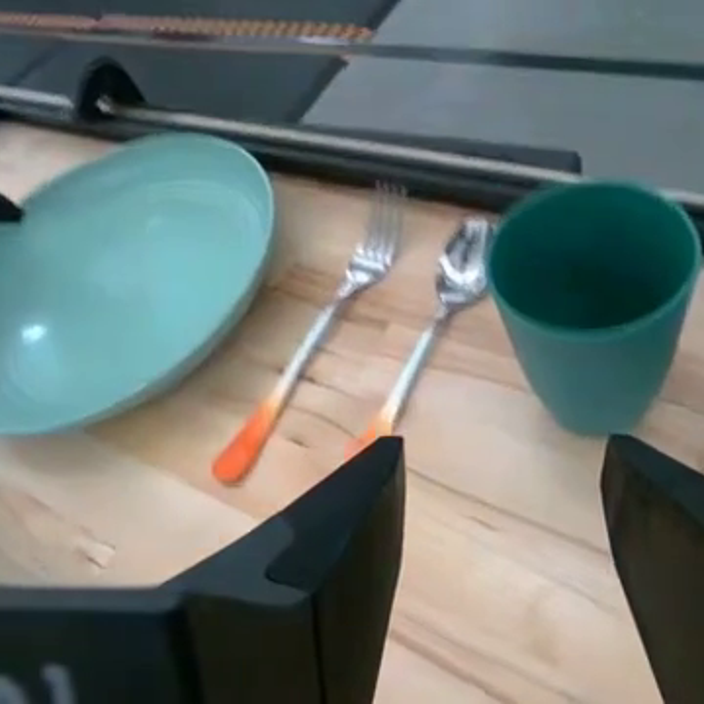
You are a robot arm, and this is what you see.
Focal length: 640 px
Question: Does the left half of the photo contain less or more of the teal cup than the right half?
Answer: Less.

Question: If this photo were flipped horizontally, which side would the plate at column 96, row 294 be on, left or right?
Answer: Right.

Question: Would a small move of the gripper to the camera's right take it farther from the teal cup?
Answer: No.

Question: Looking at this photo directly, which side of the picture is the plate at column 96, row 294 on, left or right?
Answer: Left.

